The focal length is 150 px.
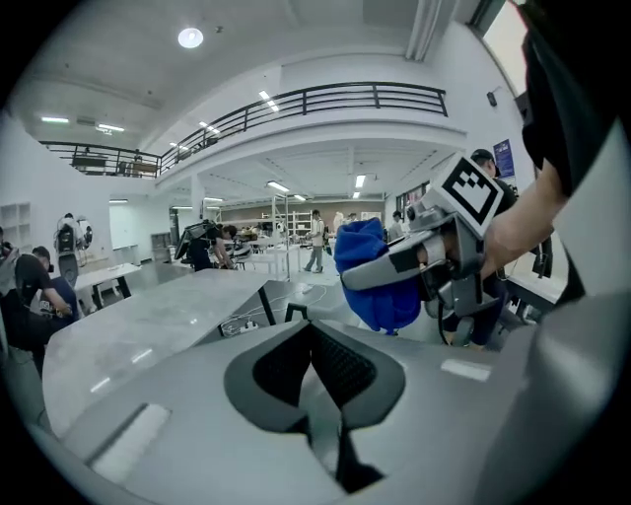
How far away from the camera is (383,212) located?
5367mm

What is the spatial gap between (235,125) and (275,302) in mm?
3790

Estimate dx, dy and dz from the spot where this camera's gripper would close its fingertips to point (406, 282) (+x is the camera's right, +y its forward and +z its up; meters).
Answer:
(0.094, 0.035, 0.019)

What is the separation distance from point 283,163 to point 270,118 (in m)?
1.163

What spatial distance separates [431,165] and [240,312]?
5.003 m

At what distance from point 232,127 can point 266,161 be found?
1175mm

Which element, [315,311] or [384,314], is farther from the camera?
[315,311]

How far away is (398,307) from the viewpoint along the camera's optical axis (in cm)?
14.9

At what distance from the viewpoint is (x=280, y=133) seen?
217.2cm

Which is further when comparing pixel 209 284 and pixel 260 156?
pixel 260 156

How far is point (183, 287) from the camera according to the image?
0.671 meters

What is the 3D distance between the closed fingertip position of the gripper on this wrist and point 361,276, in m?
0.061

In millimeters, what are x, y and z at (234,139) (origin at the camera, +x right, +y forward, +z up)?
(-1544, 2316, 2182)

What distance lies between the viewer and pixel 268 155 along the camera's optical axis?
253.9 cm

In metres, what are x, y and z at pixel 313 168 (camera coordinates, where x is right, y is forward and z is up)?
(-0.001, 3.791, 2.275)

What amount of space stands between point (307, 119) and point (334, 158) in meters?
1.426

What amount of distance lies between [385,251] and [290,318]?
0.826 m

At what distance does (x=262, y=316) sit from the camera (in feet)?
5.451

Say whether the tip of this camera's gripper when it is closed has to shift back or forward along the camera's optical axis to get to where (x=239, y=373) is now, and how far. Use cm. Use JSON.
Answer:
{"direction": "back", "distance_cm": 6.2}

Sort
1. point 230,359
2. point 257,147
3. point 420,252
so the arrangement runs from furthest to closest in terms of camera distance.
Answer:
point 257,147
point 420,252
point 230,359

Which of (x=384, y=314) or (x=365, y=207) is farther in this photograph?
(x=365, y=207)

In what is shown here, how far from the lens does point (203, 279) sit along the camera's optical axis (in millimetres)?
802

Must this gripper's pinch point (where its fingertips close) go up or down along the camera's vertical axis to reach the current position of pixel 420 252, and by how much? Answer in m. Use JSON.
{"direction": "up", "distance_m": 0.052}

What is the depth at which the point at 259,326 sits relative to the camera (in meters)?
1.447

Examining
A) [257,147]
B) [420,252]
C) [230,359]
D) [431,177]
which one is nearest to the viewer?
[230,359]

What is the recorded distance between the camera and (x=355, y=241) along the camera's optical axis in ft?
0.510

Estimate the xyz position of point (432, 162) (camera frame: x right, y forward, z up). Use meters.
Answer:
(2.931, 2.759, 2.179)
